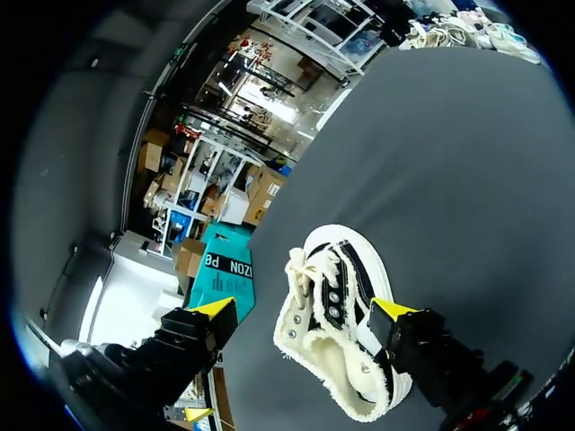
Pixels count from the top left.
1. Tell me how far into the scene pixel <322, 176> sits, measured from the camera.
41.8 cm from the camera.
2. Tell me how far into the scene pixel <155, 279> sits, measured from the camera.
275.4 cm from the camera.
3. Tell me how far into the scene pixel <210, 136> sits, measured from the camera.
227.0 cm from the camera.
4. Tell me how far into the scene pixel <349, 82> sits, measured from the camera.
223.4 cm from the camera.
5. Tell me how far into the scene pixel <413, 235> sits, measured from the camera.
19.7 cm from the camera.
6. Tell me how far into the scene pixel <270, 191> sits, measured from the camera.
166.1 cm from the camera.
